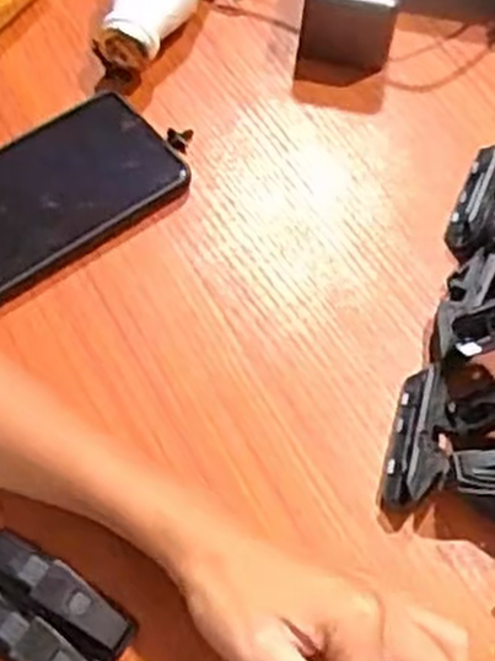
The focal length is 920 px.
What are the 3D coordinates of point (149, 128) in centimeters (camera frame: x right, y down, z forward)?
(-5.4, -11.1, 50.4)

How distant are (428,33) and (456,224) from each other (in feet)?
0.476

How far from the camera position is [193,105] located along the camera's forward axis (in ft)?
1.719

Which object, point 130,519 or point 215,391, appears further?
point 215,391

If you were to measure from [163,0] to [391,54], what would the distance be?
14.0 cm

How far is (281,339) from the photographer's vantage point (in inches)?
18.02

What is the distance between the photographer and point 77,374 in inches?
17.48

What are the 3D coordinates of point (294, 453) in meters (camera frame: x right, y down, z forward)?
(0.022, 0.057, 0.427)

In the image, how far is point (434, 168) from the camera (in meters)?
0.511

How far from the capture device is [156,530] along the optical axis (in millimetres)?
363

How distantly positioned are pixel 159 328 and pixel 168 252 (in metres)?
0.044

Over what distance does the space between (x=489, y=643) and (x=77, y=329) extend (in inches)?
9.38

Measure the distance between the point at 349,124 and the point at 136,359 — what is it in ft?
0.626

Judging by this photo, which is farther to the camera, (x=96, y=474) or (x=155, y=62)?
(x=155, y=62)

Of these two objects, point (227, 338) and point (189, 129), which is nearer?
point (227, 338)

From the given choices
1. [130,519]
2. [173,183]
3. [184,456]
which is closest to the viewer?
[130,519]

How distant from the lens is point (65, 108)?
20.08 inches

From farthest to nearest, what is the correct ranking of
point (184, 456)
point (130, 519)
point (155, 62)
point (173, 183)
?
point (155, 62) > point (173, 183) > point (184, 456) > point (130, 519)

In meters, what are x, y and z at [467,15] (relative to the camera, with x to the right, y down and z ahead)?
(0.135, -0.193, 0.558)

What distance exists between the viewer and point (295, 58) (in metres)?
0.545

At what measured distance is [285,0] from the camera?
1.882 feet

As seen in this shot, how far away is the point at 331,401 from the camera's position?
441mm
